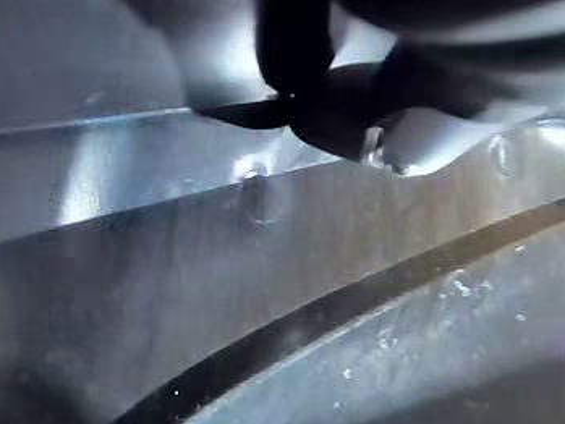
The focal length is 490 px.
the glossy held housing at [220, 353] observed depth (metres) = 0.108
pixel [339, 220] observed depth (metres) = 0.135
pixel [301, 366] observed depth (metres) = 0.112
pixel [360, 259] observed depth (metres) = 0.133
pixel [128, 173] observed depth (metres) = 0.110
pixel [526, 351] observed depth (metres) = 0.139
